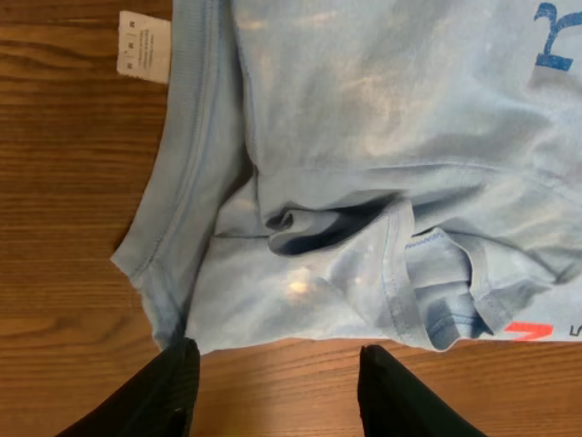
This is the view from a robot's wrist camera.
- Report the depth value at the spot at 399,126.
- 20.1 cm
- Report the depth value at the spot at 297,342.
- 26.4 cm
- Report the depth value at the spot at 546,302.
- 26.2 cm
